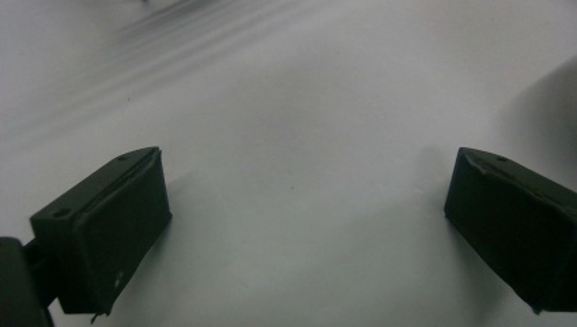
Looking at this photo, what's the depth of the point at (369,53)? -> 128 mm
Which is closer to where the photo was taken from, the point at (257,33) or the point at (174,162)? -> the point at (174,162)
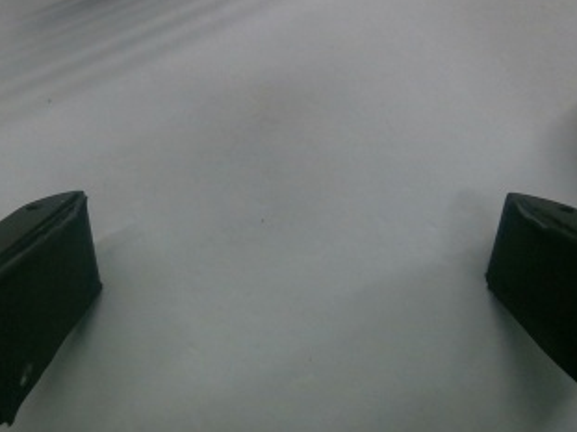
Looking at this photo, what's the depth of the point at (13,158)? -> 109 mm
